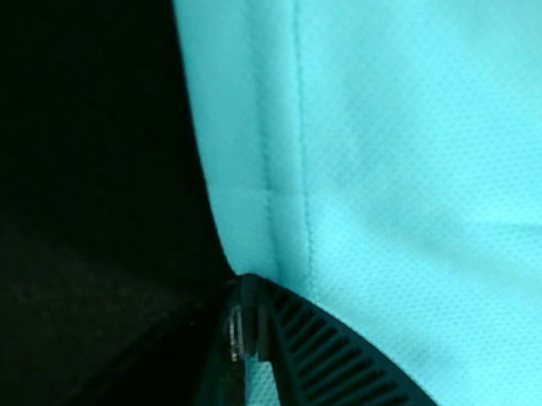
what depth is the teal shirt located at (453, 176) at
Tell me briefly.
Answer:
5.0 in or so.
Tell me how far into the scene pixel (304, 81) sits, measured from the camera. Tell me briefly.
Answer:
It's about 4.9 in away.
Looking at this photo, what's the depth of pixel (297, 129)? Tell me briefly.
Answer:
Its depth is about 4.9 in.
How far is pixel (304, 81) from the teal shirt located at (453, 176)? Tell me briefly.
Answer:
~1.7 in
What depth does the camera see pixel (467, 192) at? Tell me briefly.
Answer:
Close to 5.0 in.
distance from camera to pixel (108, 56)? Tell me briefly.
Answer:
Its depth is about 5.0 in.
